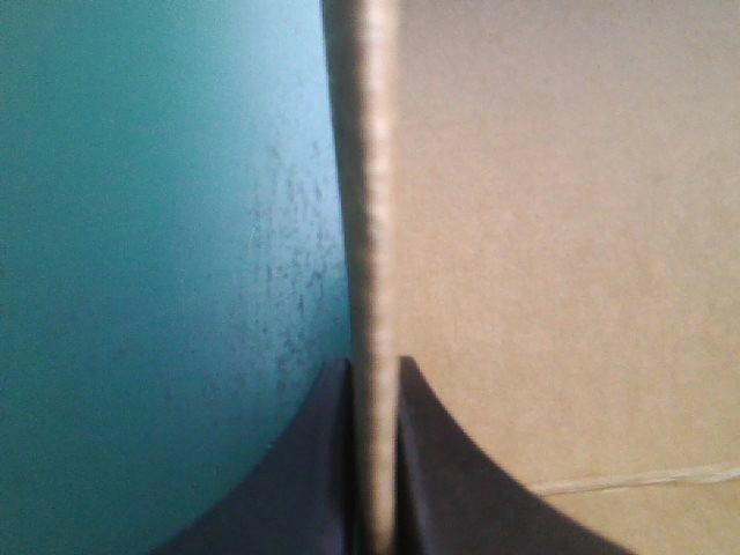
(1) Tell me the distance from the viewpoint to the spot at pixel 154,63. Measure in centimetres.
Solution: It's roughly 35.6 centimetres from the lens.
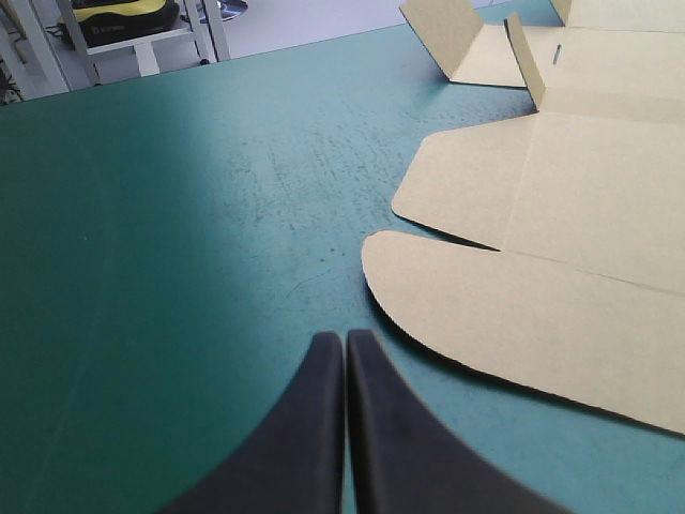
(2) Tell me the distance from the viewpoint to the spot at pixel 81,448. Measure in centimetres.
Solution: It's roughly 29.7 centimetres from the lens.
